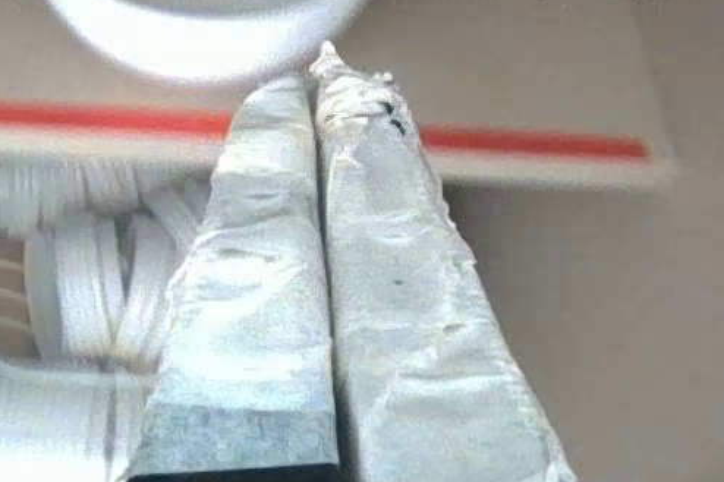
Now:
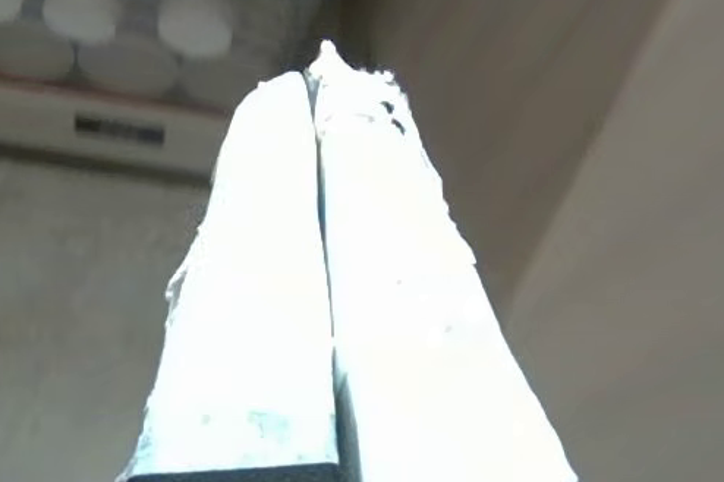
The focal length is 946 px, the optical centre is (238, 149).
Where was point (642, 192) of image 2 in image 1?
out of view
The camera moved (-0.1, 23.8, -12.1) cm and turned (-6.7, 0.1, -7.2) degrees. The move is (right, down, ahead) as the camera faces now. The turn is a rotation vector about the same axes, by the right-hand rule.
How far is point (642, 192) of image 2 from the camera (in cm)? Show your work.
Match in image 1: out of view, so can't triangulate
Estimated depth ≈ 29.5 cm
